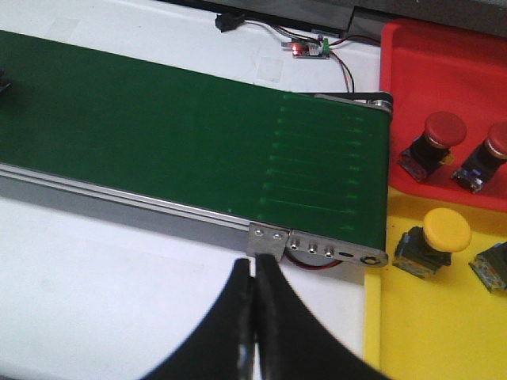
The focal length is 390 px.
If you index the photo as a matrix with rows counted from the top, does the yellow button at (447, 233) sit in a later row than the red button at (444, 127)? yes
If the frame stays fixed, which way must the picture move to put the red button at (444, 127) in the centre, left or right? left
